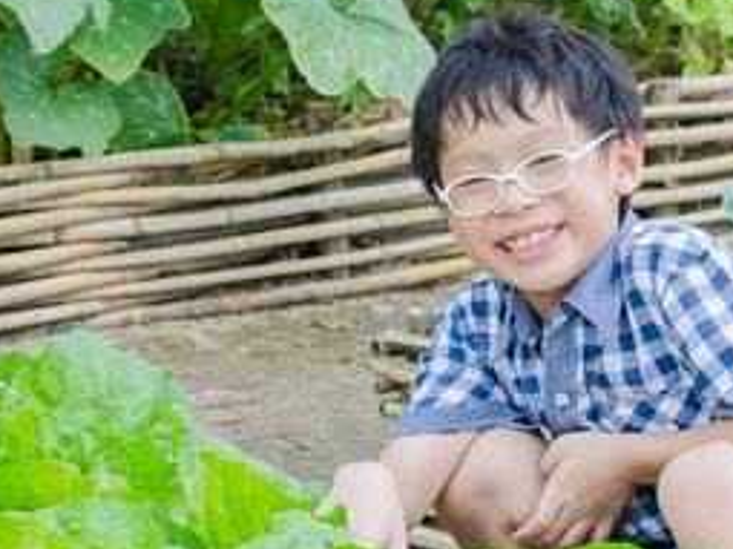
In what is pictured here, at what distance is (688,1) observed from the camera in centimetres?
554

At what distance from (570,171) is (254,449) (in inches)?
61.0

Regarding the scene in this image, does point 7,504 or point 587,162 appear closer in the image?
point 7,504

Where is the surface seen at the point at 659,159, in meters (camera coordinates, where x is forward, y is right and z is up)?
(5.21, 0.63, 0.25)

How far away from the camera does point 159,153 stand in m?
4.53

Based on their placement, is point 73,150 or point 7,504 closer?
point 7,504

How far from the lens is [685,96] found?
5225 millimetres

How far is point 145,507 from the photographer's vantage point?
1.64 meters

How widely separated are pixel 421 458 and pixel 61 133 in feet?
5.78

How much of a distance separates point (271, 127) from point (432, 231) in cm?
40

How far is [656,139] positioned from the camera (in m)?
5.12

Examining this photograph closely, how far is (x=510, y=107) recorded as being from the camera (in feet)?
7.97

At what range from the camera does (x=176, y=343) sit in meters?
4.47

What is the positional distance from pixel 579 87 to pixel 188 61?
274cm

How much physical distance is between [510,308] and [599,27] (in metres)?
3.01

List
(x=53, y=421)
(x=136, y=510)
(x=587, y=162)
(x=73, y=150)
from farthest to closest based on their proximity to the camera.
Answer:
(x=73, y=150)
(x=587, y=162)
(x=53, y=421)
(x=136, y=510)

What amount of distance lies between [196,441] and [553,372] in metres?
0.76

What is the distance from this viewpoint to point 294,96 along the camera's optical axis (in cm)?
524

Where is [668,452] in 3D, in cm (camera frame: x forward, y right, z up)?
(249, 31, -18)

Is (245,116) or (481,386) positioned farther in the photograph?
(245,116)

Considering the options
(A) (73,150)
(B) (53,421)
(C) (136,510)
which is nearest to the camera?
(C) (136,510)

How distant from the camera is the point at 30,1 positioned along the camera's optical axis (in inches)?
160

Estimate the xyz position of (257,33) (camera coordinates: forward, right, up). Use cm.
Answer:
(490, -22, 49)
